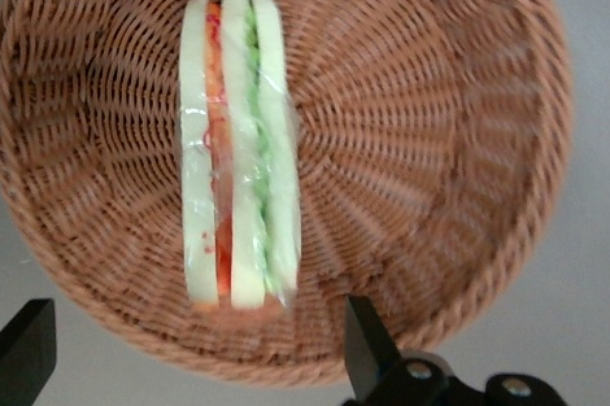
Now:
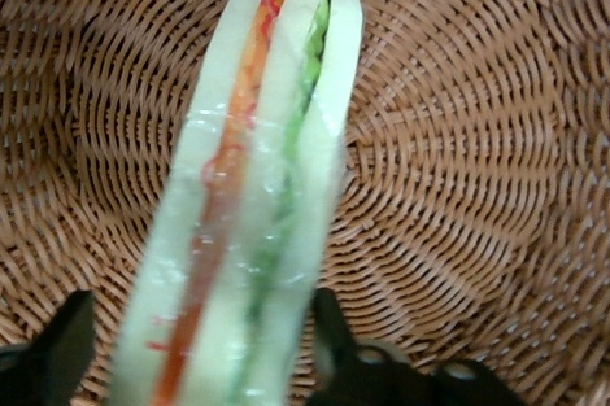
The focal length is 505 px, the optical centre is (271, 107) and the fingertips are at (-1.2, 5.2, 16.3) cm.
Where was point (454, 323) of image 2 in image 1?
[417, 226]
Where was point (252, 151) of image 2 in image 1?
[231, 118]
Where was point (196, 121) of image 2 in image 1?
[187, 109]
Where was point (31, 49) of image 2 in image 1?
[53, 93]
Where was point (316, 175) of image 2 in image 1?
[276, 121]
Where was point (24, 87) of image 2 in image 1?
[54, 121]
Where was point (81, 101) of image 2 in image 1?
[97, 122]
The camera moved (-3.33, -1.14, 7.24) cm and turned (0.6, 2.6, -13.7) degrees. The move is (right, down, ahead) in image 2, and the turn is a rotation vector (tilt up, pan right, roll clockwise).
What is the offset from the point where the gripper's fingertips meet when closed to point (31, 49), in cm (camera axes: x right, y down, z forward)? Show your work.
In image 1: (53, 93)
Lens distortion: small
Corrected for the turn = (53, 93) rotated by (-0.6, -2.6, 13.7) degrees = (35, 43)
Parallax in y = 43 - 49 = -6 px, too small to triangulate
Depth by eye: about 20.7 cm
Right of the camera = (x - centre x) * depth / focal length = (31 - 271) * 20.7 / 505 = -9.8 cm
Down from the camera = (y - centre y) * depth / focal length = (49 - 107) * 20.7 / 505 = -2.4 cm
Offset = (right, down, depth) - fingertips = (-9.8, -2.4, 20.7) - (-1.2, 5.2, 16.3) = (-8.6, -7.6, 4.4) cm
Would closing now pinch that exact spot? no
